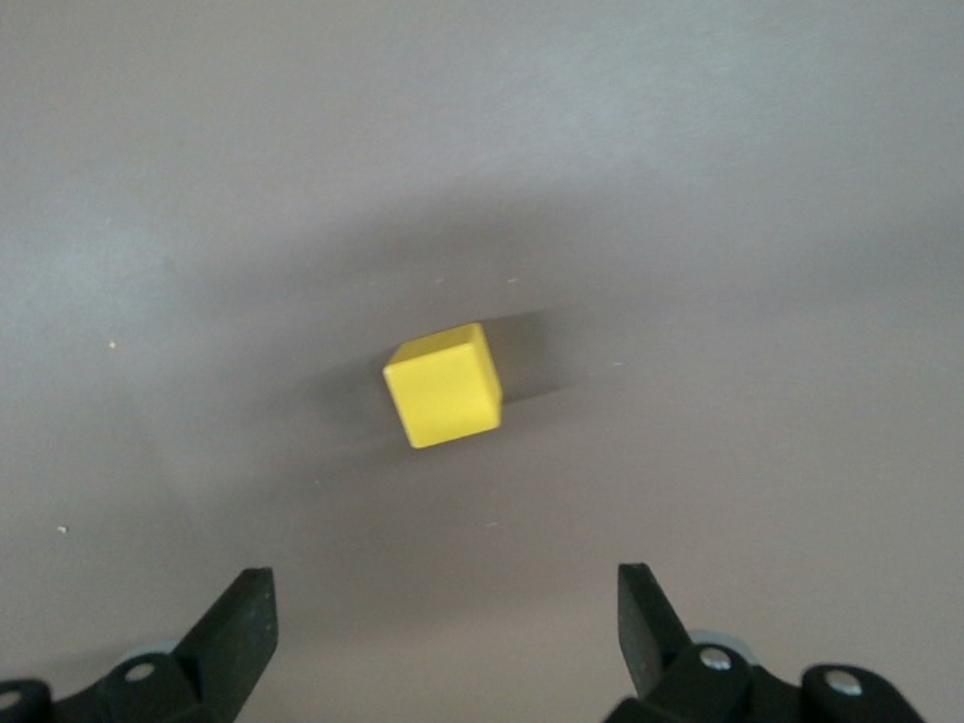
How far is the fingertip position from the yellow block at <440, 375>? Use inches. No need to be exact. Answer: Roughly 6 in
